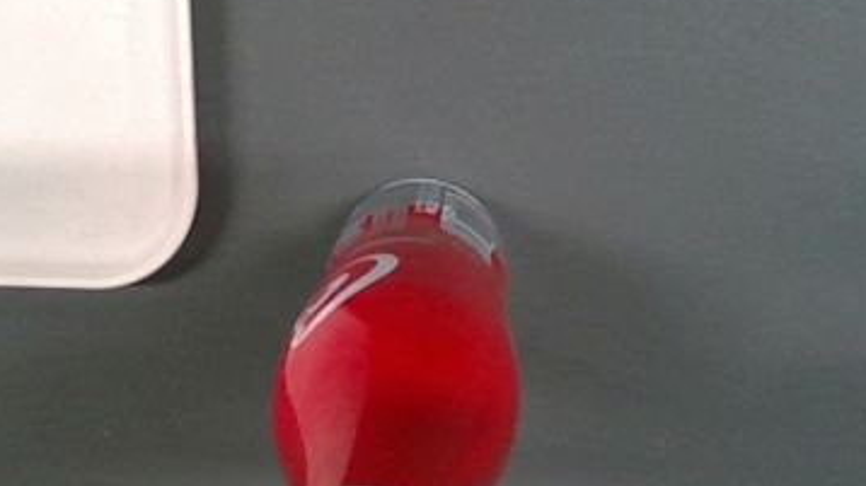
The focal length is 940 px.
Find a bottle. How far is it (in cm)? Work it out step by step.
Location: (400, 375)
Opposite edges: (278, 450), (500, 472)
Apparent span = √((500 - 278)² + (472 - 450)²) = 223 px
Real span ≈ 4.1 cm
Distance from the camera = focal length × real span / apparent span = 940 × 4.1 / 223 = 17.3 cm
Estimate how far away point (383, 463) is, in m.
0.147
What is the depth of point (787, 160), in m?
0.288
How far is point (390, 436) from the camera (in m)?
0.155
